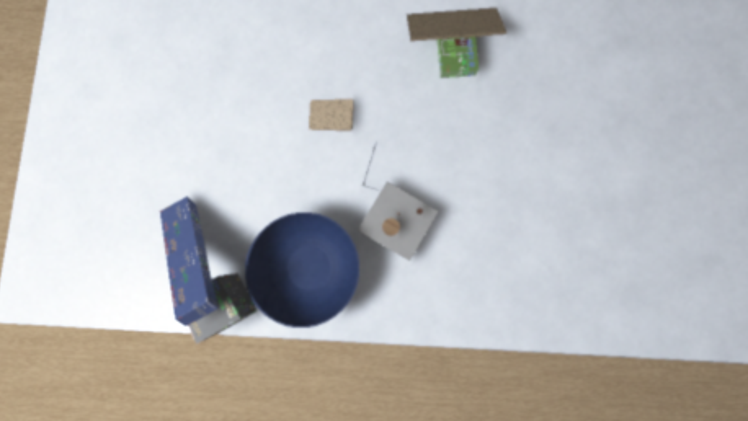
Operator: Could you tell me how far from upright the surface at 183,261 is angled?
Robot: 55 deg
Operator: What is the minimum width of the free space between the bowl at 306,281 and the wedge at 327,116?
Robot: 0.16m
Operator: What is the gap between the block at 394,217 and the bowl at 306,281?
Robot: 0.02m
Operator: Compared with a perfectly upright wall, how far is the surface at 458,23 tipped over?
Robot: 57 deg
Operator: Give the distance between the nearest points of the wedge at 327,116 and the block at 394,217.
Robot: 0.11m
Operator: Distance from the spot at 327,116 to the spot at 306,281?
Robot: 0.28m
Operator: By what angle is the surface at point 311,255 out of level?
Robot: 1 deg
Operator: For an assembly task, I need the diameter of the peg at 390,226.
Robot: 0.03m
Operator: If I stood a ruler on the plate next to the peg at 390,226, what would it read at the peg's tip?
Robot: 0.02m
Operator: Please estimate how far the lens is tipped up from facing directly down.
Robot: 5 deg
